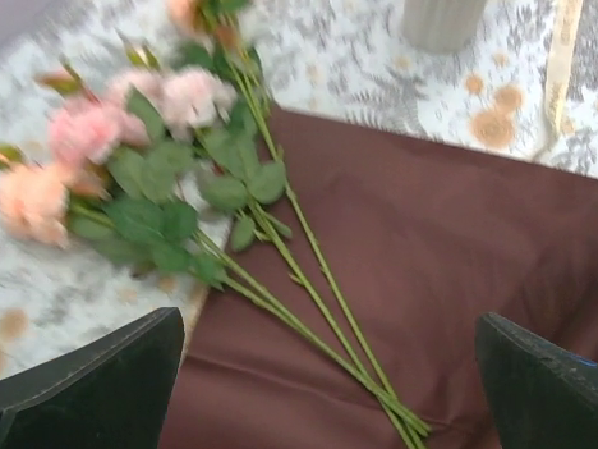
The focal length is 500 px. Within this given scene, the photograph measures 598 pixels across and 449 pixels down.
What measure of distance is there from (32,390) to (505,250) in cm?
44.7

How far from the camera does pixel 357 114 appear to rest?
526 millimetres

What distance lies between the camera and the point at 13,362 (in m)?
0.453

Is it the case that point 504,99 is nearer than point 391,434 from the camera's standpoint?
No

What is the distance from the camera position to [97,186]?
46.0 centimetres

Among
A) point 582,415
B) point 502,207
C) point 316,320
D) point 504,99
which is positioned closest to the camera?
point 582,415

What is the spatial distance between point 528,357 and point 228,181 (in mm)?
385

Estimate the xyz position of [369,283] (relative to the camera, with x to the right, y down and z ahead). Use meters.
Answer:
(0.066, 0.054, 0.457)

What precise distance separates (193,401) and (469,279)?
0.271 metres

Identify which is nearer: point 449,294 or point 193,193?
point 449,294

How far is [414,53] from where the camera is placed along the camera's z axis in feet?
1.803

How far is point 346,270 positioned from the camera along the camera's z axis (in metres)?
0.462

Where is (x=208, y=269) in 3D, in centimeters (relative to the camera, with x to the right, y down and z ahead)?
(-7.6, 3.8, 42.8)

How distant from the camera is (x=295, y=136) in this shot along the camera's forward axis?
1.683ft

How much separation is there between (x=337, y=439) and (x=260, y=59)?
1.231ft

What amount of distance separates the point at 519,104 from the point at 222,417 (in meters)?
0.427

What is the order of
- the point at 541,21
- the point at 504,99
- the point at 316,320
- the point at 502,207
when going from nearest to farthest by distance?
the point at 316,320
the point at 502,207
the point at 504,99
the point at 541,21

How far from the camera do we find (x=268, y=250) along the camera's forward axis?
472mm

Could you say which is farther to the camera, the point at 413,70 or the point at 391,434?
the point at 413,70

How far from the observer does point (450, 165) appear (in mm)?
496

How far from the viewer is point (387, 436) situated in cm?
40.9

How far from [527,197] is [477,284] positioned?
0.342 ft

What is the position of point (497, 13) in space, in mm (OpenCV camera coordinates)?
(223, -236, 563)
